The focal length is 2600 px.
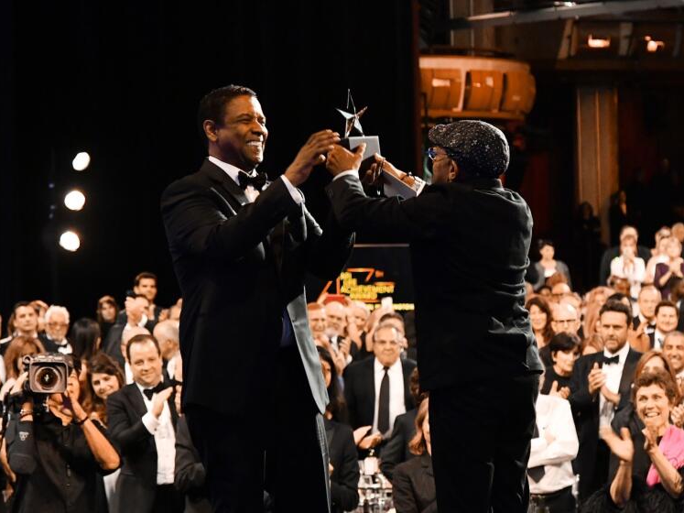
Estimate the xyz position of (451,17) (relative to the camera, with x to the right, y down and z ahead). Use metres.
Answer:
(1.55, -3.37, 36.79)

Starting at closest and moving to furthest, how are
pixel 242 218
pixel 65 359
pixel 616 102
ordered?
1. pixel 242 218
2. pixel 65 359
3. pixel 616 102

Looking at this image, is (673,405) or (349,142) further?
(673,405)

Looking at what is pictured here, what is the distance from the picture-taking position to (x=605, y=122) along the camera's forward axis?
45.8 meters

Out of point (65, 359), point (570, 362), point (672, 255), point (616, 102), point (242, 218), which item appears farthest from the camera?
point (616, 102)

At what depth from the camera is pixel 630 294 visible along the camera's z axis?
27093 millimetres

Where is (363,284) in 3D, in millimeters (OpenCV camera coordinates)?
(215, 273, 25477)

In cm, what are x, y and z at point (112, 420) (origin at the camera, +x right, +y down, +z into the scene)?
(-128, 91, 1454)

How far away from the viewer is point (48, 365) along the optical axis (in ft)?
33.5

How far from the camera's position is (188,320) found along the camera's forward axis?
672 cm

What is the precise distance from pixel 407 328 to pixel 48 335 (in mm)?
3042

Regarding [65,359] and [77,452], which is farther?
[77,452]

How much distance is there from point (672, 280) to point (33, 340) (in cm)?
833

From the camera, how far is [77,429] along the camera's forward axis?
43.6 feet

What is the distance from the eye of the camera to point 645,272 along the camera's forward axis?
29025 mm

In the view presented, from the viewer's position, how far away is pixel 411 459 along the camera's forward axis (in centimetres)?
1372

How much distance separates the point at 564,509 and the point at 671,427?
153cm

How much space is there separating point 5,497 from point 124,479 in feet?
2.35

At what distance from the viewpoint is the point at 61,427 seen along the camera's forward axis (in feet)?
44.1

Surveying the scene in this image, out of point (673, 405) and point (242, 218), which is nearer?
point (242, 218)

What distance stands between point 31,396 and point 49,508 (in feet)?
10.1

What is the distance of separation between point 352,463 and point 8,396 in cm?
489

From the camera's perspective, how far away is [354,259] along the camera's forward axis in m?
25.5
